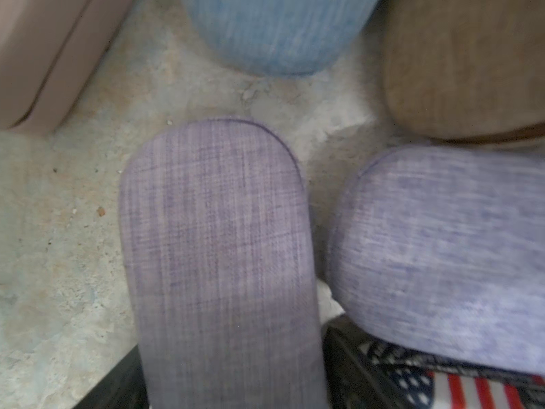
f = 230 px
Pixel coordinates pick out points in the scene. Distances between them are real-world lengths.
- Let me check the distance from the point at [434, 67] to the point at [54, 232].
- Close to 15.0 cm.
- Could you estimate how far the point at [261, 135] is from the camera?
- 6.9 cm, roughly.
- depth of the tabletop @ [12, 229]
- Looks like 8.6 cm.
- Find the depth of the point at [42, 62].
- 6.7 cm, roughly.
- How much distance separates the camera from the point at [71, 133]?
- The depth is 8.4 cm.
